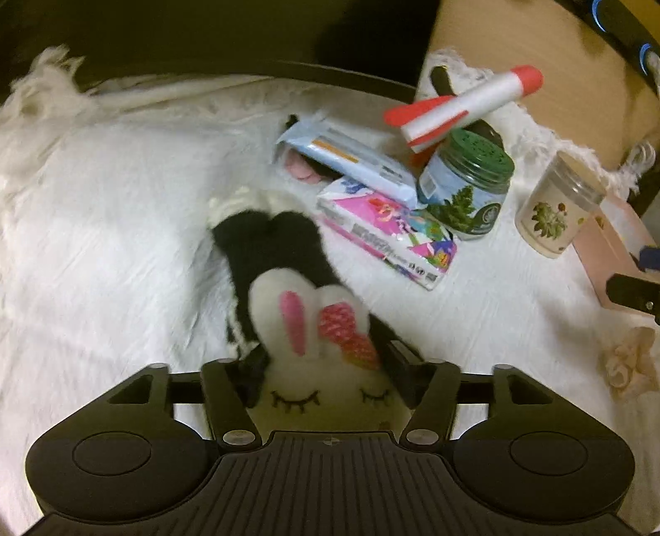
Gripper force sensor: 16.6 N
> how far between the plush bunny at pixel (325, 351) and the white cloth at pixel (101, 247)
16.0 cm
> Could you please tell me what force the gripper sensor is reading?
The gripper force sensor reads 16.6 N.
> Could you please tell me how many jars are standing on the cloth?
There are two jars.
> From this vantage point, how far off is the white cloth at pixel (101, 247)?
16.4 cm
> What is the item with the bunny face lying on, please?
On a white cloth
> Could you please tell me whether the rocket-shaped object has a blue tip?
No, its tip is red.
